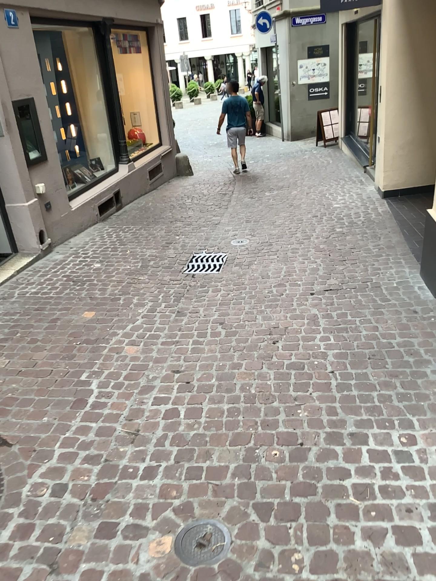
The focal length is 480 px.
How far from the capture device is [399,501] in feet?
6.00

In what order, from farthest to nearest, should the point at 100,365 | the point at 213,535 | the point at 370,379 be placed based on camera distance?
the point at 100,365
the point at 370,379
the point at 213,535

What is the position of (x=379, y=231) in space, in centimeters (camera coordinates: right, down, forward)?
(168, -55, 500)

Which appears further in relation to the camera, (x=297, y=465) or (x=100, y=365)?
(x=100, y=365)

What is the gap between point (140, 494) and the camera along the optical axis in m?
2.01

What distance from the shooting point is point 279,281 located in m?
4.07

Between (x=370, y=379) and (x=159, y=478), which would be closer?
(x=159, y=478)

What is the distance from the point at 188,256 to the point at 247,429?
2.79 m

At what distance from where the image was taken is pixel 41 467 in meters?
2.20

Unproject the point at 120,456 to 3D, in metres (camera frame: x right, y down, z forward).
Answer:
(-0.45, 0.80, 2.24)

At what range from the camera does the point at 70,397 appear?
2.71 meters

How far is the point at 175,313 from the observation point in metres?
3.67

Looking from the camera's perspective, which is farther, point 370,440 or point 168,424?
point 168,424

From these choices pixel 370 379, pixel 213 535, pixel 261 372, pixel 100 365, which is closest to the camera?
pixel 213 535

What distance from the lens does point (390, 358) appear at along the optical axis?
278 cm

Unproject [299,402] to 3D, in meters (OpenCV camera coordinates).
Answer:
(0.43, 0.61, 2.49)

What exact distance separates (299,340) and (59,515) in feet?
5.70

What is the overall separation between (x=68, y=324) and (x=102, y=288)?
70 cm

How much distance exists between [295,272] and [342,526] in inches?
105

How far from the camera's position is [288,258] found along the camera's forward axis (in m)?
4.55

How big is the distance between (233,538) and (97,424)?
999mm

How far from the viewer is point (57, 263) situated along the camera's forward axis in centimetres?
496

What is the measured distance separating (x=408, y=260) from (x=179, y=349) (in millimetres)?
2260
